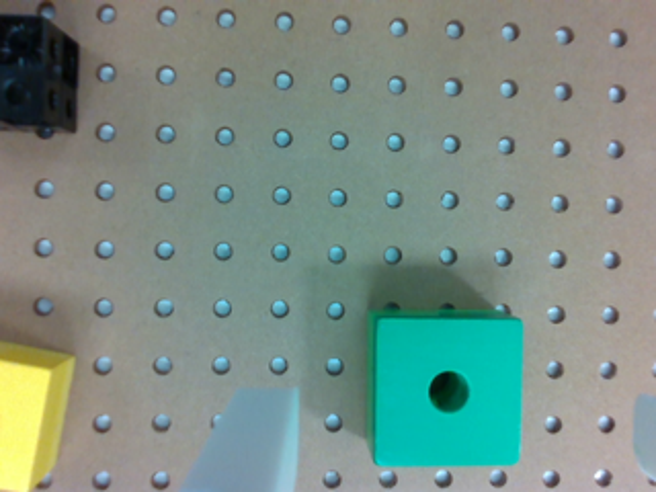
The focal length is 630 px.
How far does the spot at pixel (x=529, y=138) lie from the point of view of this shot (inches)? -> about 10.8 in
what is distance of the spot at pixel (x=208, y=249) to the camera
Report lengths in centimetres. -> about 26.6 cm
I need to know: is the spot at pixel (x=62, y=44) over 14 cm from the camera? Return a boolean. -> true
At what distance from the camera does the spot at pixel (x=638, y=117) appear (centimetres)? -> about 27.9 cm
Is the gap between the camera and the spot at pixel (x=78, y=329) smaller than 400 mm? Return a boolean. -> true
